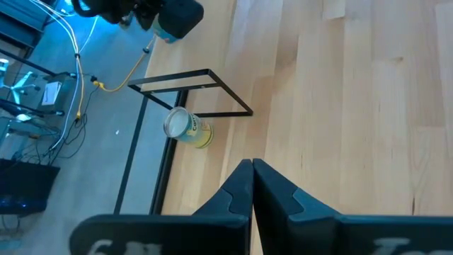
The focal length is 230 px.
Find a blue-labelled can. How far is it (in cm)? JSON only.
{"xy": [186, 128], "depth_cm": 46.7}
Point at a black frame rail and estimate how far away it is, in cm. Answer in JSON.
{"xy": [205, 71], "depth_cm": 36.8}
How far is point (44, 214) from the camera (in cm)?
221.8
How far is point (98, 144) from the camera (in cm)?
216.1
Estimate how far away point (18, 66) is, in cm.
340.0
